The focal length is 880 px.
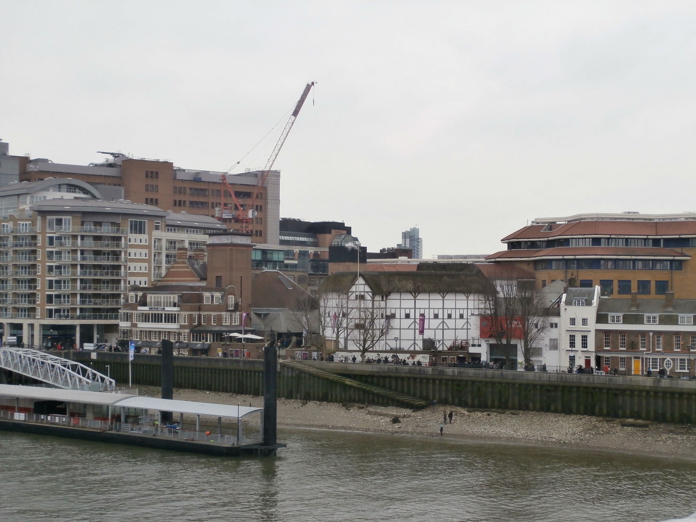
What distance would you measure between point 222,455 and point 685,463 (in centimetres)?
3174

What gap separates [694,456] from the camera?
205ft

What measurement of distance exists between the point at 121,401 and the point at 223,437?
10869 mm

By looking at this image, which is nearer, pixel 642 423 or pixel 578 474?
pixel 578 474

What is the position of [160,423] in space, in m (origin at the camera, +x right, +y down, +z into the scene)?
(-14.37, 12.45, 67.44)

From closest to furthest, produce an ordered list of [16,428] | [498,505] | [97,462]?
[498,505] < [97,462] < [16,428]

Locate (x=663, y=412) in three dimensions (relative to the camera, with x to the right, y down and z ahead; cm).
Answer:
(2487, 1193, 6925)

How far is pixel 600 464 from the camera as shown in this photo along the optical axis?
59.2 m

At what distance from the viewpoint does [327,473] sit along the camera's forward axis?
5566 centimetres

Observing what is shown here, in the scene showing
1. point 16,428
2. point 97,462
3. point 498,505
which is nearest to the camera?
point 498,505

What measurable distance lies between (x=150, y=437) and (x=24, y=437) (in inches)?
509

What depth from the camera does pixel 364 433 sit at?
7169 centimetres

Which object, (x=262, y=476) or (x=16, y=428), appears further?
(x=16, y=428)

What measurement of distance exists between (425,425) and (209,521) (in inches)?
1208

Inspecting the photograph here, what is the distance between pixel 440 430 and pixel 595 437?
12.1 m

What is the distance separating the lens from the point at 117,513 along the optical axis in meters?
46.8

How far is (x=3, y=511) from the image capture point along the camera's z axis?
47406 mm

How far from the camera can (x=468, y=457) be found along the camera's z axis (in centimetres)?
6081

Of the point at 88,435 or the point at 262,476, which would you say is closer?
the point at 262,476

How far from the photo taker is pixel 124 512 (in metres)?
46.8

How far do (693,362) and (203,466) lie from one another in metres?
46.2

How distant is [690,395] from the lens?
6869 centimetres

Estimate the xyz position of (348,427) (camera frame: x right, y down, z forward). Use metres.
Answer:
(0.06, 14.02, 73.88)
